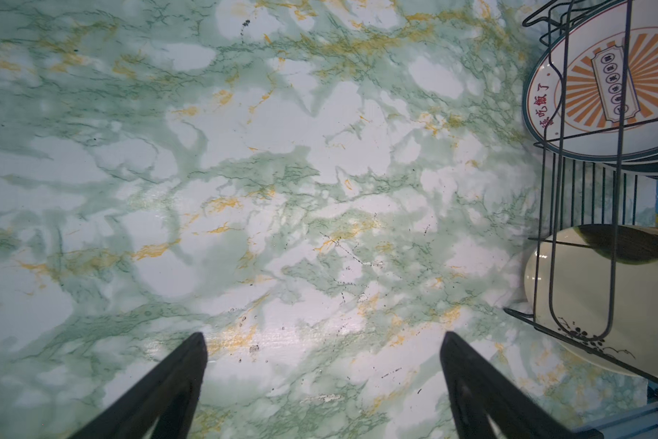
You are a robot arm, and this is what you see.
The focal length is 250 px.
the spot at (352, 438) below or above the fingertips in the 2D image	below
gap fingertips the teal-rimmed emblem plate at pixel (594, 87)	18 in
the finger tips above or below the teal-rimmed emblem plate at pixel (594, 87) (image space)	below
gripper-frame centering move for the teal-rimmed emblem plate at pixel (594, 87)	14 in to the right, then 3 in up
